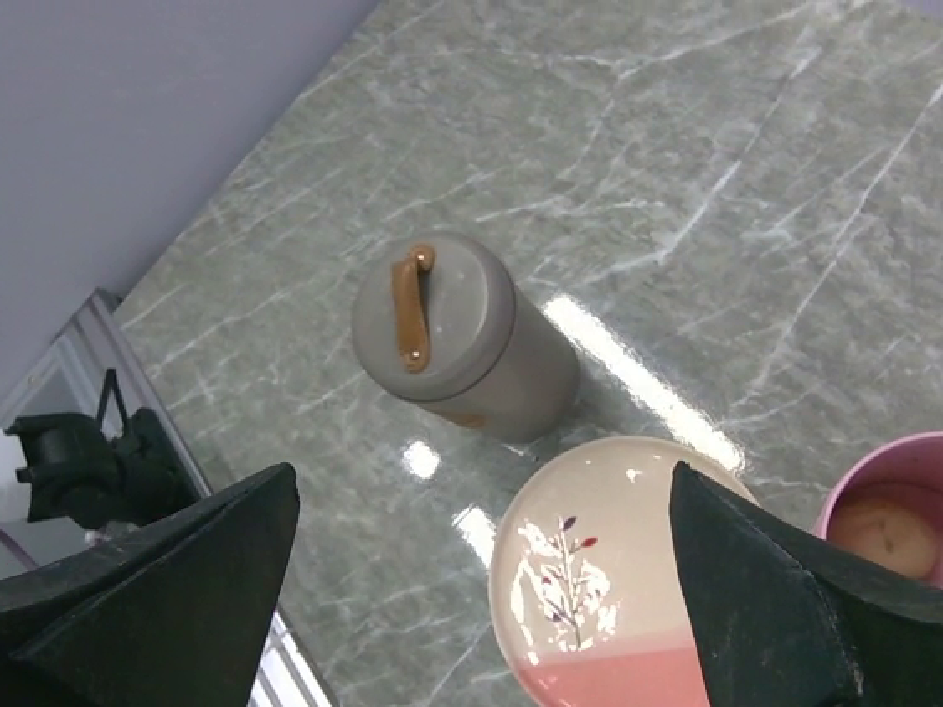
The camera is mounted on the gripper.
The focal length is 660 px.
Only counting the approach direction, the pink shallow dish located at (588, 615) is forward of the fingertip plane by one hundred millimetres.
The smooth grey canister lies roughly two hundred forty-five millimetres from the fingertips.
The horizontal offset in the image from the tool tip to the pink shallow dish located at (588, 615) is sixty-five millimetres to the right.
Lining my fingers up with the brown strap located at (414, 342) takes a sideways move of forty-eight millimetres to the left.
